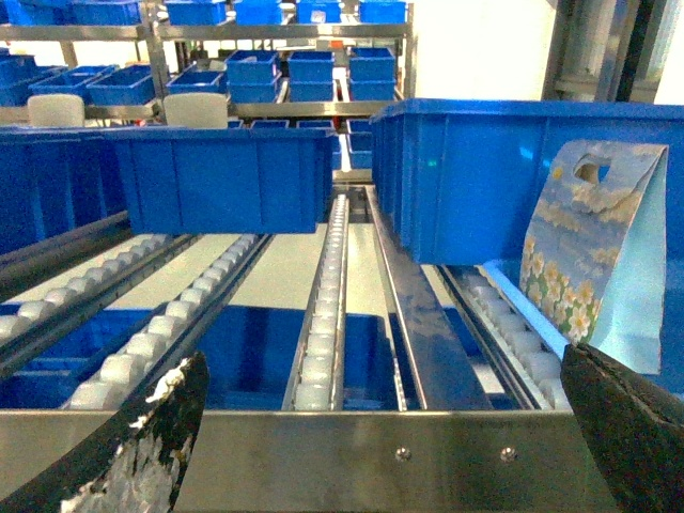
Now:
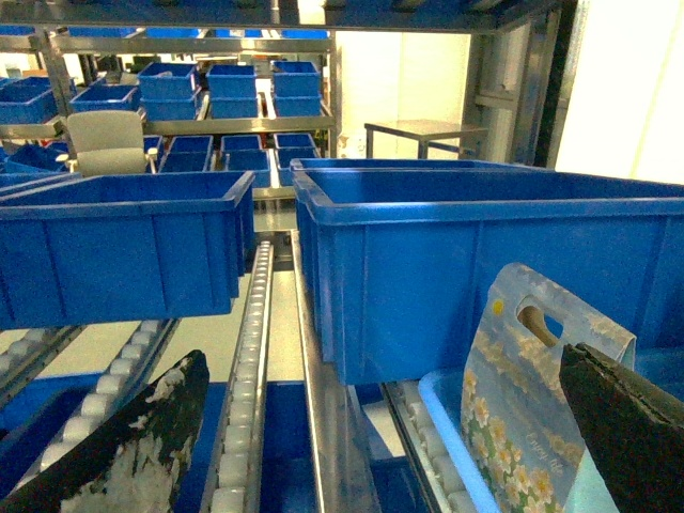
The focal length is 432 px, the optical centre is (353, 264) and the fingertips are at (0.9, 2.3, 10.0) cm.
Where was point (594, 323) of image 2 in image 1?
[636, 150]
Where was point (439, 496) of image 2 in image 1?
[498, 337]
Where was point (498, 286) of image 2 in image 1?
[559, 158]
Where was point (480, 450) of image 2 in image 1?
[534, 297]
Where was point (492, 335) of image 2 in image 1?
[551, 196]
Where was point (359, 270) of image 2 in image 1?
[438, 157]
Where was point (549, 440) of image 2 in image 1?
[593, 256]
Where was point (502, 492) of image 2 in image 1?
[552, 319]
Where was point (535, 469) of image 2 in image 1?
[580, 283]
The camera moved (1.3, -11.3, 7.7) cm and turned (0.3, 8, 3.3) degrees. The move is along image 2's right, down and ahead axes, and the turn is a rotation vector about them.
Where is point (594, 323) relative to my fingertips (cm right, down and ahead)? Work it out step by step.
Match in image 1: (636, 150)
Lens distortion: small
Without the rotation = (636, 150) rotated by (-0.3, -8, -3.3) degrees = (550, 148)
Disparity in y = 148 − 323 = -175 px
Pixels from centre = 148 − 264 = -116 px
Depth = (focal length × move down − pixels from centre × move ahead) ÷ disparity = (432 × (-11.3) − (-116) × 7.7) ÷ (-175) = (-4881.6 − (-893.2)) ÷ (-175) = -3988.4 ÷ (-175) = 22.8 cm
Right of the camera ≈ 12.9 cm
Down from the camera ≈ 3.2 cm
Offset = (right, down, depth) − fingertips = (12.9, 3.2, 22.8) − (0.9, 2.3, 10.0) = (12.0, 0.9, 12.8) cm
Between the fingers? no
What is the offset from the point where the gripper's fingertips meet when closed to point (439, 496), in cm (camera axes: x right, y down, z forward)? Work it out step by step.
Match in image 1: (498, 337)
Lens distortion: small
Without the rotation = (498, 337) rotated by (-0.3, -8, -3.3) degrees = (437, 330)
Disparity in y = 330 − 496 = -166 px
Pixels from centre = 330 − 264 = 66 px
Depth = (focal length × move down − pixels from centre × move ahead) ÷ disparity = (432 × (-11.3) − 66 × 7.7) ÷ (-166) = (-4881.6 − 508.2) ÷ (-166) = -5389.8 ÷ (-166) = 32.5 cm
Right of the camera ≈ 6.6 cm
Down from the camera ≈ 17.8 cm
Offset = (right, down, depth) − fingertips = (6.6, 17.8, 32.5) − (0.9, 2.3, 10.0) = (5.7, 15.5, 22.5) cm
Between the fingers? no
